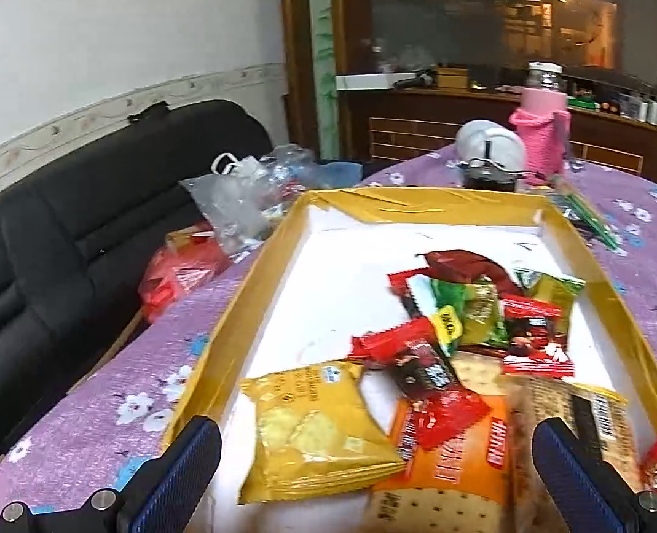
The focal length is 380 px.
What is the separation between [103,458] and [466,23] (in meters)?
1.582

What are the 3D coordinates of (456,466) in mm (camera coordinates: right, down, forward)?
(52, 83, 134)

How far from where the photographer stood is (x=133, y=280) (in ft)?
3.015

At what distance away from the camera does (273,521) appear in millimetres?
137

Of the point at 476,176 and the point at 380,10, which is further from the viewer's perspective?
the point at 380,10

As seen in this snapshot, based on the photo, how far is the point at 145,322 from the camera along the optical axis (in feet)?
2.847

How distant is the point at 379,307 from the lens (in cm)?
26.1

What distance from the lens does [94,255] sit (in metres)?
0.875

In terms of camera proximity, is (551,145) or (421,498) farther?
(551,145)

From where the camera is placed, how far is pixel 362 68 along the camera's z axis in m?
1.403

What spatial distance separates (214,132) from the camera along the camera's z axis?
123.1 centimetres

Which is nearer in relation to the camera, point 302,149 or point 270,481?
point 270,481

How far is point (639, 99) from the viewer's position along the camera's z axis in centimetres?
79.7

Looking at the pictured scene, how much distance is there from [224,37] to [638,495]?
179.6cm

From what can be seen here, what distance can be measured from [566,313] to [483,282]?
0.066 meters

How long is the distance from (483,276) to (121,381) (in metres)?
0.249

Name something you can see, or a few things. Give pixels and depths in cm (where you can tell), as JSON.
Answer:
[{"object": "snacks", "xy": [444, 377], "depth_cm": 15.7}, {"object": "black sofa", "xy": [44, 253]}, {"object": "shallow yellow box", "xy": [272, 279], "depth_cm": 27.3}, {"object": "yellow packet", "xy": [315, 428], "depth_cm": 14.2}, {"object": "orange cracker pack", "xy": [444, 493], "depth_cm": 12.5}]

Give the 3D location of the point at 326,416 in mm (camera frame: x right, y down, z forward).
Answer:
(-2, 62, 149)
